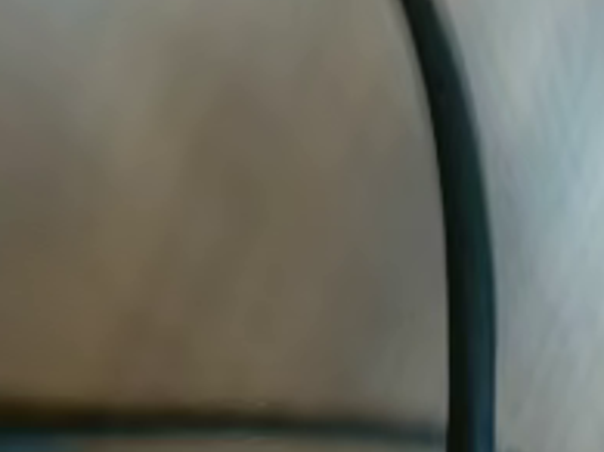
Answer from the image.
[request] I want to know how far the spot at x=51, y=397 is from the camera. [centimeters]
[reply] Roughly 21.4 centimeters from the viewpoint.
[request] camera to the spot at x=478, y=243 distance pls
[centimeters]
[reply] Approximately 21.1 centimeters.
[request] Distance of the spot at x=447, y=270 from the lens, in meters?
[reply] I'd say 0.212 meters.
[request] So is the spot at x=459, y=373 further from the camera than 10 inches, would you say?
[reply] No
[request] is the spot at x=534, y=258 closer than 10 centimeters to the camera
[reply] No
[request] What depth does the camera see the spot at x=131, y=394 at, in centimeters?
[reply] It's about 21.5 centimeters away.
